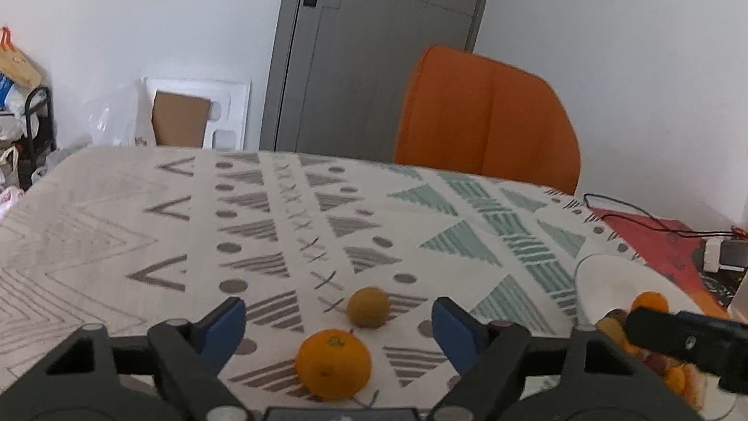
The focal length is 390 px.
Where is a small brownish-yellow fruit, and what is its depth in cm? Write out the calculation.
Pixel: (369, 306)
Edge pixels: (346, 307), (390, 307)
Size in pixels = 390 − 346 = 44 px
True size ≈ 2.8 cm
Distance from the camera = focal length × true size ÷ size in pixels = 390 × 2.8 ÷ 44 = 24.8 cm
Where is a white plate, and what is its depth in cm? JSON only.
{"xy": [609, 283], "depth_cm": 29.8}
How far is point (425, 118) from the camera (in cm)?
67.1
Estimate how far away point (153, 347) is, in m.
0.083
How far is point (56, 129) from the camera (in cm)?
137.5
